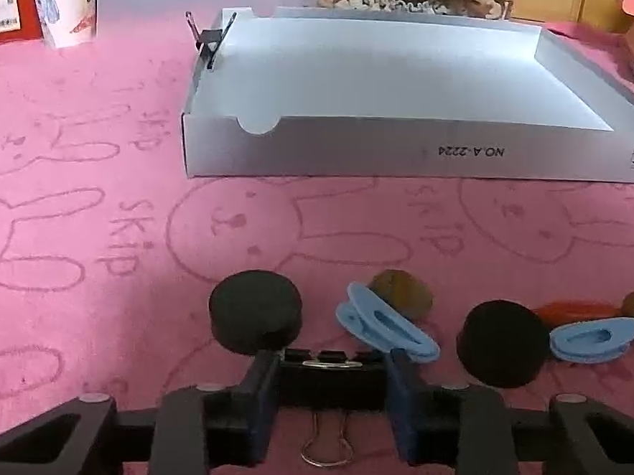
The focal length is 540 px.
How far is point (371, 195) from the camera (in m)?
0.269
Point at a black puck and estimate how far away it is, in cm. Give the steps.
Position in the image: (256, 308)
Edge pixels: (210, 319), (302, 304)
Size in the image = √((302 - 210)² + (319 - 304)²) = 93 px
Real size ≈ 3.3 cm
Depth = focal length × real size / size in the image = 540 × 3.3 / 93 = 19.2 cm
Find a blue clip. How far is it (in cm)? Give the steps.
Position in the image: (367, 318)
Edge pixels: (349, 302), (424, 362)
Size in the image = √((424 - 349)² + (362 - 302)²) = 96 px
Real size ≈ 3.4 cm
Depth = focal length × real size / size in the image = 540 × 3.4 / 96 = 19.1 cm
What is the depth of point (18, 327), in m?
0.183
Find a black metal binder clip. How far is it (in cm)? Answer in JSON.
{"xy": [208, 42], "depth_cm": 34.7}
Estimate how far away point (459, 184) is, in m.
0.284
